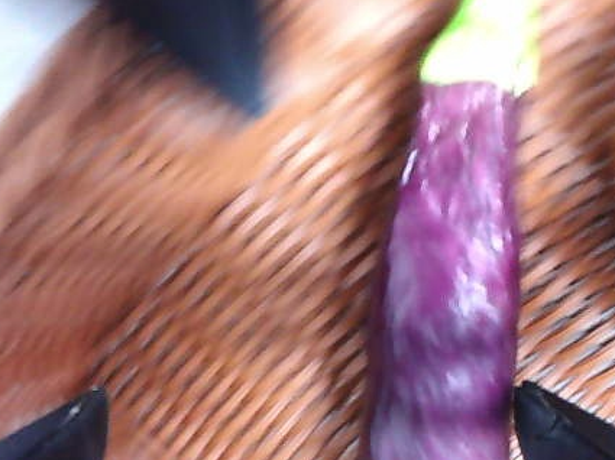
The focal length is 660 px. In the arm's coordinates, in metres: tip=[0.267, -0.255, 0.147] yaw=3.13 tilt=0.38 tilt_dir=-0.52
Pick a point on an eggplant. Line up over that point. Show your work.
Eggplant: at (453, 360)
Where the gripper would land: (361, 353)
Gap right in the image ≈ 0.028 m
Gap up in the image ≈ 0.011 m
Image right, in the arm's axes = (cos(yaw), sin(yaw)) = (cos(3.13), sin(3.13)) = (-1.000, 0.012)
Image up, in the arm's axes = (-sin(yaw), cos(yaw)) = (-0.012, -1.000)
Move = gap right × image right + gap up × image up = 0.028 × (-1.000, 0.012) + 0.011 × (-0.012, -1.000) = (-0.028, -0.011) m
Target = tip + move = (0.267, -0.255) + (-0.028, -0.011) = (0.239, -0.266) m
Length of the move = √((-0.028)² + (-0.011)²) = 0.030 m
Lined up already (within 0.02 m)? 0.030 ≥ 0.02, so no
